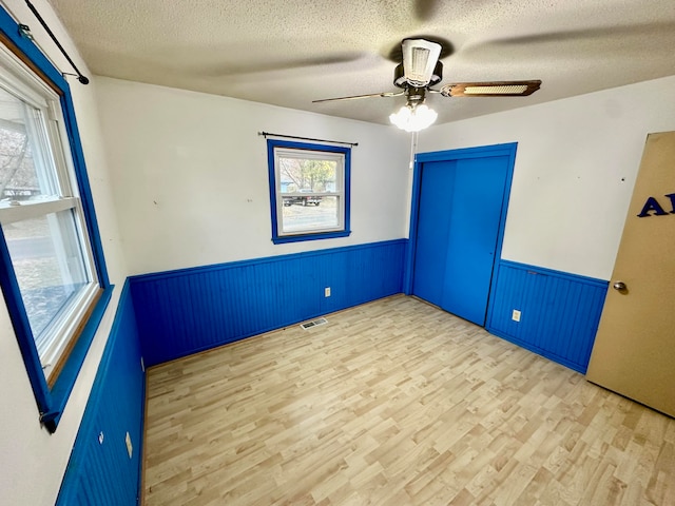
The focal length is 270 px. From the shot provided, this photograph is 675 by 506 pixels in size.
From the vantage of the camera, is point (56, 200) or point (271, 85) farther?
point (271, 85)

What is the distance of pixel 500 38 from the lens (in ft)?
4.79

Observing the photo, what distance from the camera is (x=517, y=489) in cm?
153

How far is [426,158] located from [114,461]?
3885 mm

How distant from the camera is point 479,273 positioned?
127 inches

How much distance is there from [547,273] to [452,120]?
1.97m

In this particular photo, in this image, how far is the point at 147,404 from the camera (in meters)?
2.09

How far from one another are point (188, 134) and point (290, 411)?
94.8 inches

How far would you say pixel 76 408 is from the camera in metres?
0.88

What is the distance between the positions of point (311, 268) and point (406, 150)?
6.98 feet

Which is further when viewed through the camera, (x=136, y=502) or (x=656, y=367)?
(x=656, y=367)

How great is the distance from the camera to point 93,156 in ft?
5.50

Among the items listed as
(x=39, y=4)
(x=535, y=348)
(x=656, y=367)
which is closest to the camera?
(x=39, y=4)

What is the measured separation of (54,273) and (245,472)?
1444 mm

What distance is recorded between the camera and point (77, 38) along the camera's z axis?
1471 millimetres

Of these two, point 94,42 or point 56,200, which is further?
point 94,42

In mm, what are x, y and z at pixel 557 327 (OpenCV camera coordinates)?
(2084, 705, 2588)

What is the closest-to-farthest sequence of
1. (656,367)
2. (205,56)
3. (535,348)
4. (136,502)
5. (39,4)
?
(39,4) < (136,502) < (205,56) < (656,367) < (535,348)

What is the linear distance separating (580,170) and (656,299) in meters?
1.14

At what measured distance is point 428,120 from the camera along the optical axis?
5.44 feet

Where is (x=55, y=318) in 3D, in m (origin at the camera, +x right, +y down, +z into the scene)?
(-1.06, 0.25, 1.03)

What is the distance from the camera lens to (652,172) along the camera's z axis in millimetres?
1949

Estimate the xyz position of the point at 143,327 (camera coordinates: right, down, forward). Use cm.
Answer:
(-170, 65, 240)
